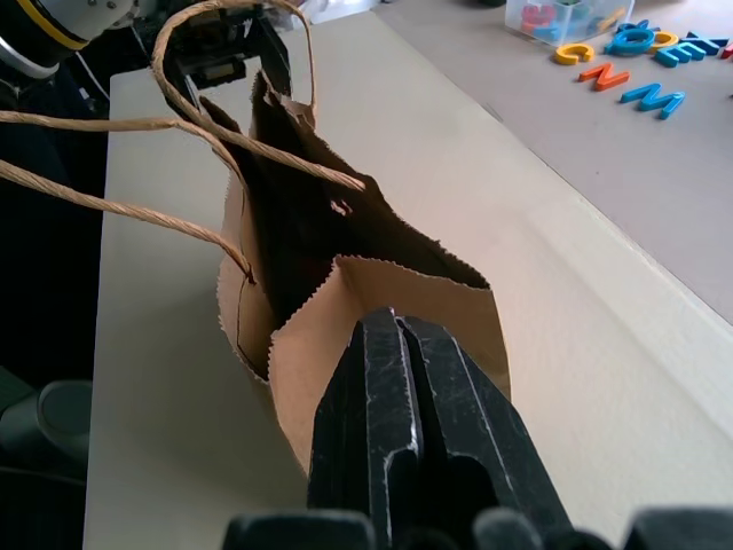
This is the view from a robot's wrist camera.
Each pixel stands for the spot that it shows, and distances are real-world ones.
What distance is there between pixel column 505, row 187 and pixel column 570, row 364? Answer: Best guess: 0.168 m.
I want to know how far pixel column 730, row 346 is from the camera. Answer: Looks like 0.251 m.
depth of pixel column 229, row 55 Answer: Looks like 0.298 m.
